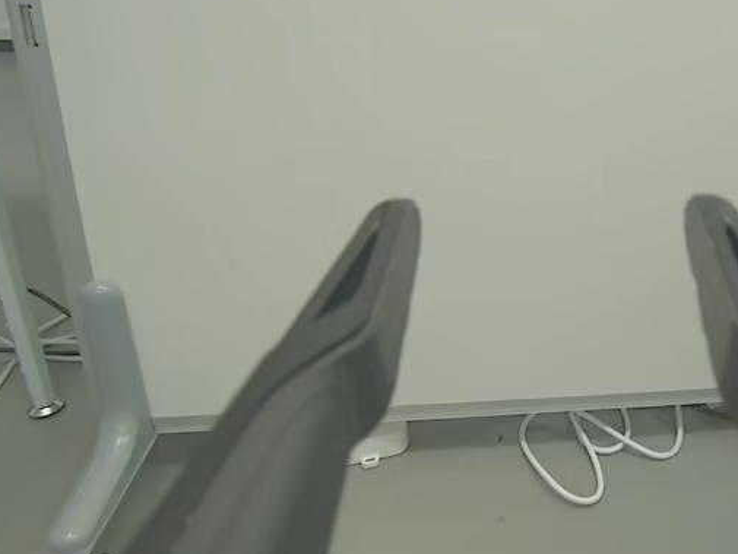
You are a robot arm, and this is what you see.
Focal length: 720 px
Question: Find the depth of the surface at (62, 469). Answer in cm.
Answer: 95.5cm

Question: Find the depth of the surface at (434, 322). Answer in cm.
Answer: 77.7cm

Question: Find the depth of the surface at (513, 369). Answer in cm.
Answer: 79.9cm

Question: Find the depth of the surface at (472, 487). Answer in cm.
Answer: 82.9cm

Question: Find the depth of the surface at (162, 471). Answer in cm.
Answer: 86.5cm

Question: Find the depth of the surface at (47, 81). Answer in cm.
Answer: 70.4cm

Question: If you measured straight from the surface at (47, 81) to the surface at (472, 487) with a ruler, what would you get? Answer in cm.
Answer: 58.2cm

